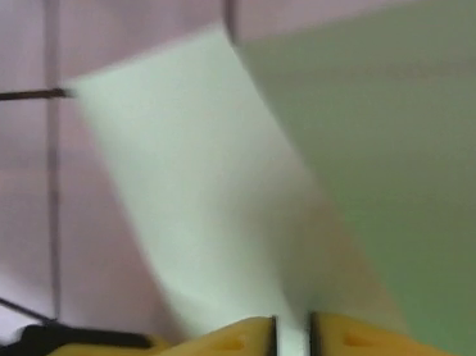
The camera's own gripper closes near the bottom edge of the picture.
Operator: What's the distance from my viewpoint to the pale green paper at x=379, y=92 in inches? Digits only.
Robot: 5.0
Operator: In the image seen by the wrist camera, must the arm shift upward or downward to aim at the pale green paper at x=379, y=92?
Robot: up
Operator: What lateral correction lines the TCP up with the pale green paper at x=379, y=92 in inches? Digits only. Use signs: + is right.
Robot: +0.9
